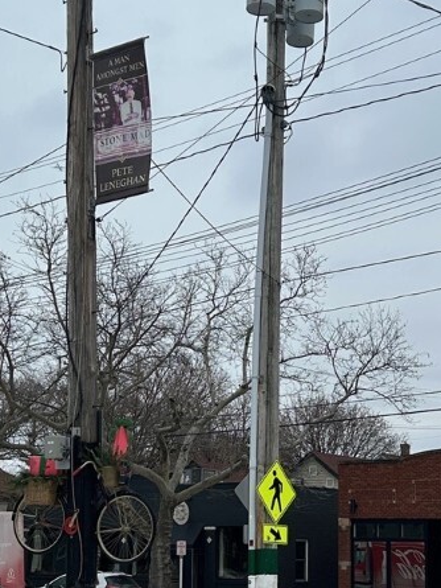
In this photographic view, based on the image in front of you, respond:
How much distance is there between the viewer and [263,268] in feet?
56.5

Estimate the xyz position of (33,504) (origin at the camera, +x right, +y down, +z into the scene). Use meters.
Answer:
(-1.73, 1.95, 10.25)

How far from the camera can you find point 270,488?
16284 millimetres

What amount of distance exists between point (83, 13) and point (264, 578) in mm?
9062

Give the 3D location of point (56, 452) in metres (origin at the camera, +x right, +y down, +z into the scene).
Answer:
(-1.49, 1.43, 10.00)

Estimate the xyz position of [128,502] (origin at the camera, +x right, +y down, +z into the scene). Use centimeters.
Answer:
(-101, 230, 1214)

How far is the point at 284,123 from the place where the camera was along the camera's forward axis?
58.0 ft

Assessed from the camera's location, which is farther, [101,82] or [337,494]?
[337,494]

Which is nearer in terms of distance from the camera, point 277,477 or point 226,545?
point 277,477

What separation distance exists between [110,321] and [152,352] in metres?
1.65

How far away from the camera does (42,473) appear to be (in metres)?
10.1

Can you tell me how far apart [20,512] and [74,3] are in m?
5.21

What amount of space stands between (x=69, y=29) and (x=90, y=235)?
2.03 m

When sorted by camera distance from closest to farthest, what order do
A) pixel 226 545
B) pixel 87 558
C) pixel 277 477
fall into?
pixel 87 558
pixel 277 477
pixel 226 545

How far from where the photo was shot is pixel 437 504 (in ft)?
111

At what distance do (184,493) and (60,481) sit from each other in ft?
76.6

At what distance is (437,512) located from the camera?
1328 inches

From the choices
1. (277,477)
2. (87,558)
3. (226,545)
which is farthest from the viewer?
(226,545)

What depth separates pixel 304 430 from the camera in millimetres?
62861

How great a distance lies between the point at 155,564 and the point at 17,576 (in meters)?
7.91

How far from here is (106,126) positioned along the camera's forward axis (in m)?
11.0

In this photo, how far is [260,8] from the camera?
17090 mm

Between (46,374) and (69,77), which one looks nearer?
(69,77)
